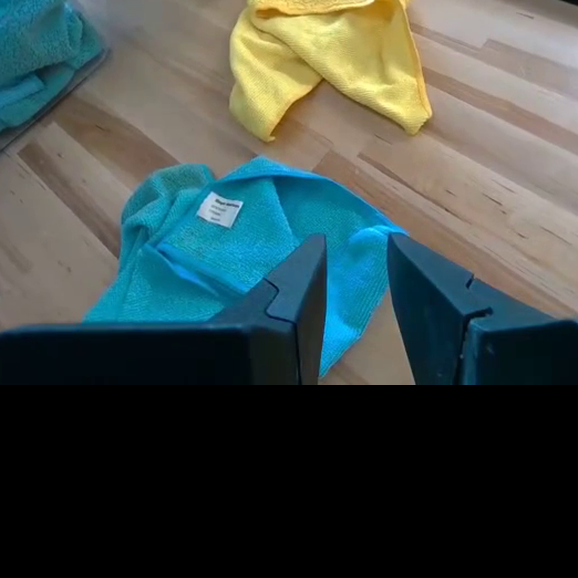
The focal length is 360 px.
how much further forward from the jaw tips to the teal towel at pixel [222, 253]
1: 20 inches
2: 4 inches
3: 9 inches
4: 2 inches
2
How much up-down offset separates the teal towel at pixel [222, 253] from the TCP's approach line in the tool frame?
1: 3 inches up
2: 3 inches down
2
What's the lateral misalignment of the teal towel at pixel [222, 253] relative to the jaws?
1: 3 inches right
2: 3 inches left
2
